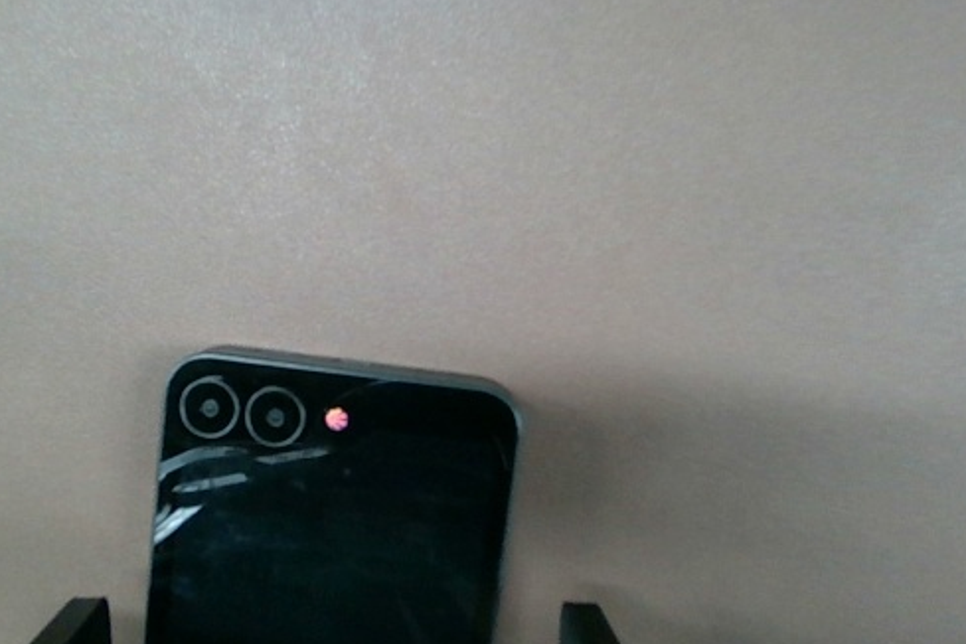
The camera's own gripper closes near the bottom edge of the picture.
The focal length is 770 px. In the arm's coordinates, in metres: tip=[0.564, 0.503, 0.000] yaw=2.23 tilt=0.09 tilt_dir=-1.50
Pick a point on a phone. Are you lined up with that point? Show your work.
Phone: at (332, 508)
Where the gripper would land: (341, 621)
Error right in the picture ≈ 0.000 m
Error up in the picture ≈ 0.028 m
Picture right, in the arm's axes = (cos(yaw), sin(yaw)) = (cos(2.23), sin(2.23)) = (-0.612, 0.790)
Picture up, in the arm's axes = (-sin(yaw), cos(yaw)) = (-0.790, -0.612)
Move = error right * picture right + error up * picture up = 0.000 * (-0.612, 0.790) + 0.028 * (-0.790, -0.612) = (-0.022, -0.017) m
Goal = tip + move = (0.564, 0.503) + (-0.022, -0.017) = (0.542, 0.486) m
Length of the move = sqrt((-0.022)^2 + (-0.017)^2) = 0.028 m
Lined up (within 0.02 m)? 0.028 >= 0.02, so no
